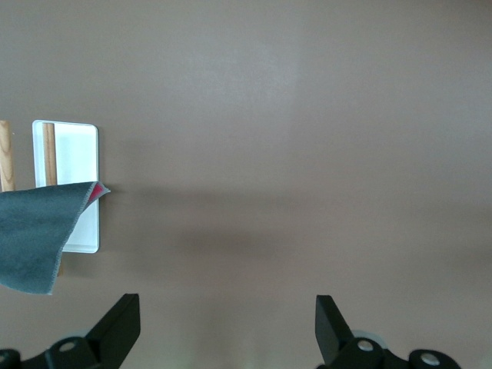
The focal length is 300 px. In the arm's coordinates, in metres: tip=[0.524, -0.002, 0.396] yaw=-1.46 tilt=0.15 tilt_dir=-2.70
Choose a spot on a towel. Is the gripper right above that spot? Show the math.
Towel: pixel (34, 230)
Spot straight below the gripper: (231, 172)
Offset right in the picture ≈ -0.281 m
Offset up in the picture ≈ -0.051 m
Picture right, in the arm's axes = (cos(yaw), sin(yaw)) = (cos(-1.46), sin(-1.46)) = (0.111, -0.994)
Picture up, in the arm's axes = (-sin(yaw), cos(yaw)) = (0.994, 0.111)
Move = offset right × picture right + offset up × picture up = -0.281 × (0.111, -0.994) + (-0.051) × (0.994, 0.111) = (-0.082, 0.274) m
Target = tip + move = (0.524, -0.002) + (-0.082, 0.274) = (0.442, 0.272) m
Distance to move = √((-0.082)² + 0.274²) = 0.286 m
Lined up (within 0.02 m)? 0.286 ≥ 0.02, so no
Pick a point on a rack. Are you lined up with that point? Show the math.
Rack: pixel (50, 154)
Spot straight below the gripper: (231, 172)
Offset right in the picture ≈ -0.260 m
Offset up in the picture ≈ 0.053 m
Picture right, in the arm's axes = (cos(yaw), sin(yaw)) = (cos(-1.46), sin(-1.46)) = (0.111, -0.994)
Picture up, in the arm's axes = (-sin(yaw), cos(yaw)) = (0.994, 0.111)
Move = offset right × picture right + offset up × picture up = -0.260 × (0.111, -0.994) + 0.053 × (0.994, 0.111) = (0.024, 0.264) m
Target = tip + move = (0.524, -0.002) + (0.024, 0.264) = (0.548, 0.262) m
Distance to move = √(0.024² + 0.264²) = 0.265 m
Lined up (within 0.02 m)? 0.265 ≥ 0.02, so no
